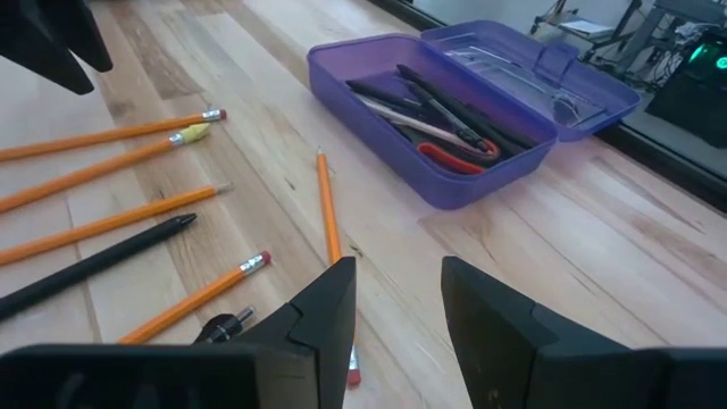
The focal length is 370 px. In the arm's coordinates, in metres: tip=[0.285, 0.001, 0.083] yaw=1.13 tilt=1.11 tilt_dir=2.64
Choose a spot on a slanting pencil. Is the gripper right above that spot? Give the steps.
Slanting pencil: pixel (327, 210)
Going straight down, the gripper lands at: (360, 383)
Offset right in the picture ≈ -0.024 m
Offset up in the picture ≈ 0.112 m
Picture right, in the arm's axes = (cos(yaw), sin(yaw)) = (cos(1.13), sin(1.13)) = (0.427, 0.904)
Picture up, in the arm's axes = (-sin(yaw), cos(yaw)) = (-0.904, 0.427)
Move = offset right × picture right + offset up × picture up = -0.024 × (0.427, 0.904) + 0.112 × (-0.904, 0.427) = (-0.111, 0.026) m
New position = tip + move = (0.285, 0.001) + (-0.111, 0.026) = (0.174, 0.027) m
Distance to move = √((-0.111)² + 0.026²) = 0.114 m
Lined up (within 0.02 m)? 0.114 ≥ 0.02, so no
